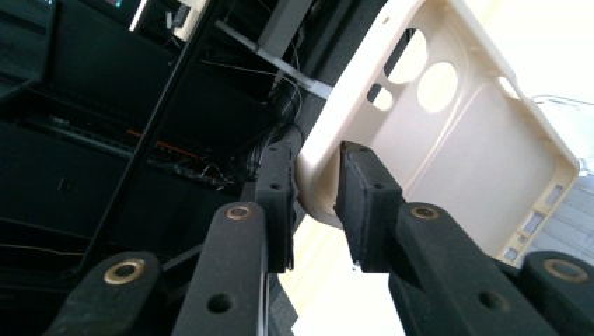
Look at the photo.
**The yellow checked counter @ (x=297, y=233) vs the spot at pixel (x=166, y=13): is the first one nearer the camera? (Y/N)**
No yellow checked counter in view, so I can't say.

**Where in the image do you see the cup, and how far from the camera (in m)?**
No cup in view, so I can't say.

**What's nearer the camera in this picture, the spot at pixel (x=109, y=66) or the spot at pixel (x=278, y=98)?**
The spot at pixel (x=109, y=66).

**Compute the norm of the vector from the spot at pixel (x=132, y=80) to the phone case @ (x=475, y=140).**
Approx. 1.46m.

